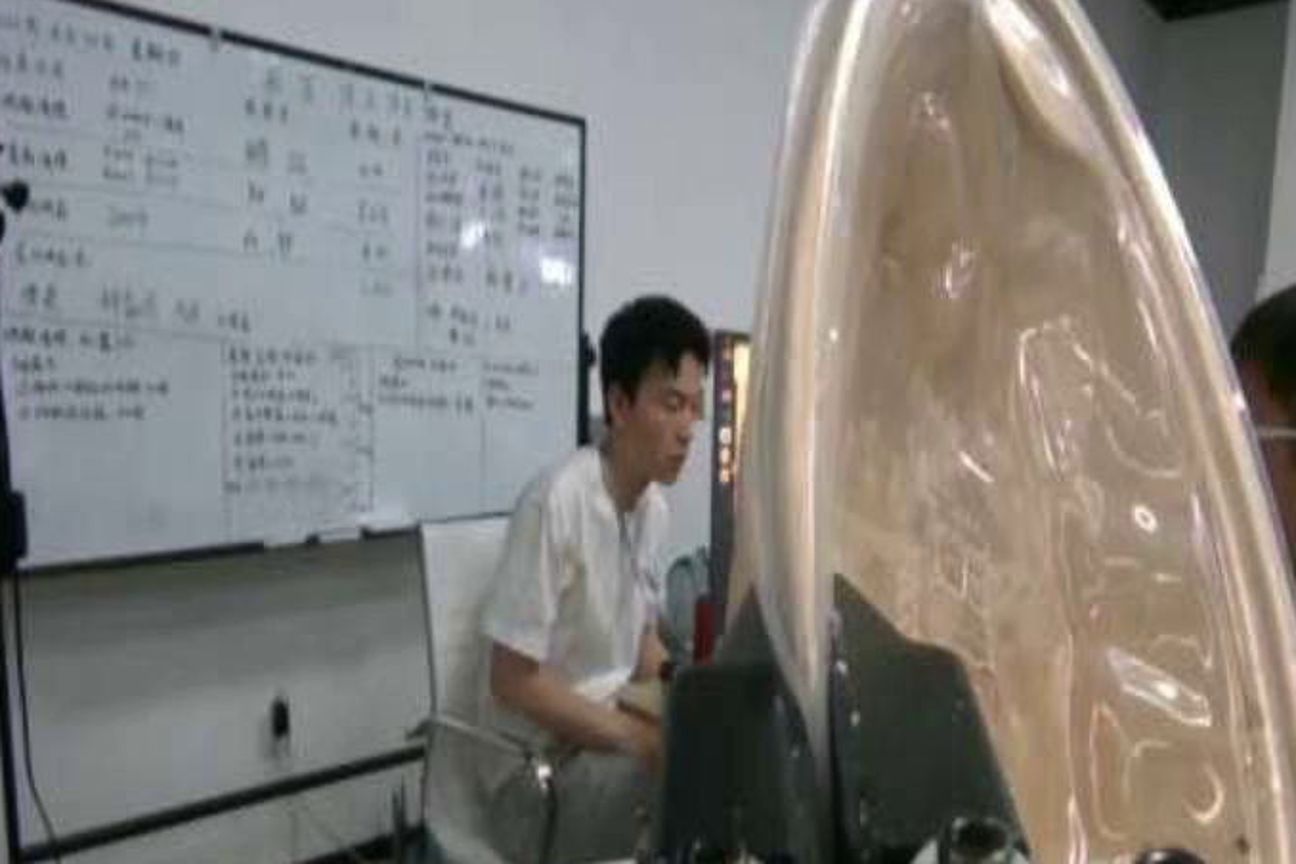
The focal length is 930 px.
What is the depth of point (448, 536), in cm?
182.0
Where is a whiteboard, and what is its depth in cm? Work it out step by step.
Pixel: (293, 274)
Opposite edges: (1, 266), (581, 222)
Span in the image = √((581 − 1)² + (266 − 222)²) = 582 px
Real span ≈ 139.3 cm
Depth = focal length × real span / span in the image = 930 × 139.3 / 582 = 222.6 cm
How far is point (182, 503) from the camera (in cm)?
207.9
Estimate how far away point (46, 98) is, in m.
1.827
